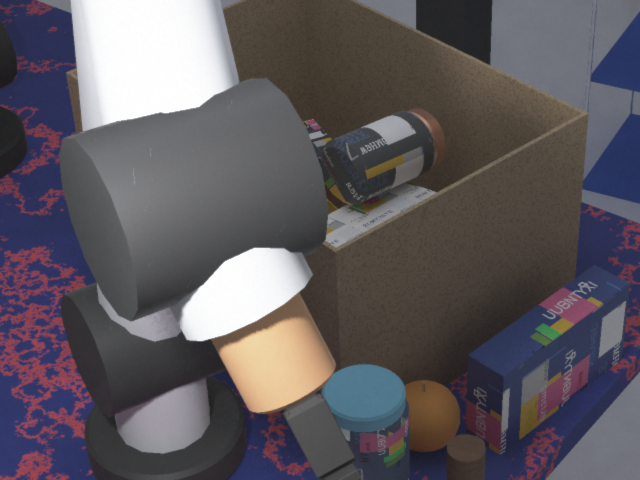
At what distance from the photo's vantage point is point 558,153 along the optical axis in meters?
1.253

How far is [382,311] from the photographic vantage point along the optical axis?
1.183 metres

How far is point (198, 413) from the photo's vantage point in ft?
3.916

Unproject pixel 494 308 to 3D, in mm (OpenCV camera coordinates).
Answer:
(161, 63, 1296)

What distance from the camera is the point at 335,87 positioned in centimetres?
154.4

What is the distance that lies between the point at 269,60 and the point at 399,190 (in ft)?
0.829

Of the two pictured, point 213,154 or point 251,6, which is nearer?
point 213,154

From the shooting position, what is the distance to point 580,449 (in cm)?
228.7

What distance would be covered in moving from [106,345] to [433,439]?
0.973 ft

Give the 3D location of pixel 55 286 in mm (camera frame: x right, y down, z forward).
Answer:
(-273, 48, 1446)

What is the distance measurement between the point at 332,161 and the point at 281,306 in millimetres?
563

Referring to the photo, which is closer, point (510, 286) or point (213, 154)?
point (213, 154)

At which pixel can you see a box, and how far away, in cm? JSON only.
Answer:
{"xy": [545, 358], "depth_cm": 120.8}

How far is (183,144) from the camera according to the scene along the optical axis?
0.743 metres

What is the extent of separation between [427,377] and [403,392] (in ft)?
0.667

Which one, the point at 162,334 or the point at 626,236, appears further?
the point at 626,236

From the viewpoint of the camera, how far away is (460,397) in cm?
128.6

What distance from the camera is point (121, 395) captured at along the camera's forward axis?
1.117 metres
